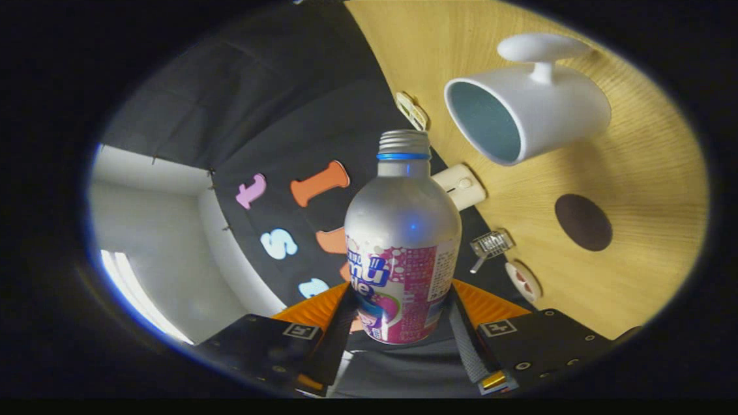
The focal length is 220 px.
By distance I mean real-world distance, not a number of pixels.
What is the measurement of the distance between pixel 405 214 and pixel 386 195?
1.5cm

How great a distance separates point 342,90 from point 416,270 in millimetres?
1120

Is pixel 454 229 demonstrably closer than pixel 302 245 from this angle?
Yes

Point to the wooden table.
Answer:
(647, 180)

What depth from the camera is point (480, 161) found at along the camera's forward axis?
1.265 ft

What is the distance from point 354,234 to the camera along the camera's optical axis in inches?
4.15

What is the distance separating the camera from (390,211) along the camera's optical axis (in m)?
0.10

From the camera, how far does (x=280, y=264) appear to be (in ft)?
3.35

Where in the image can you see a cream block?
[459,186]

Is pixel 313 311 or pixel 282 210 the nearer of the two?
pixel 313 311

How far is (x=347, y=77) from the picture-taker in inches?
32.83

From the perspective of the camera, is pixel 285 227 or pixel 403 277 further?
pixel 285 227

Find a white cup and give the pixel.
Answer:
[530,114]

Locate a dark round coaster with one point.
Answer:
(583, 222)

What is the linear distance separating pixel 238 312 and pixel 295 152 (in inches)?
62.94

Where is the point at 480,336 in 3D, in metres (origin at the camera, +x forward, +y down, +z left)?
(0.059, 0.066, -0.042)

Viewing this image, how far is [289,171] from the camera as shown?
991 millimetres

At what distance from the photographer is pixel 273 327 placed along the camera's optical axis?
0.229 ft

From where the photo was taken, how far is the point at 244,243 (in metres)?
1.14

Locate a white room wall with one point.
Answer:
[158, 225]

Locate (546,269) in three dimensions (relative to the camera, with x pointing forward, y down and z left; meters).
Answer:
(0.299, 0.152, -0.337)

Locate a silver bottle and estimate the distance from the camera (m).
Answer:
[402, 238], 0.093 m

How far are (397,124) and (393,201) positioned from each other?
0.86 meters
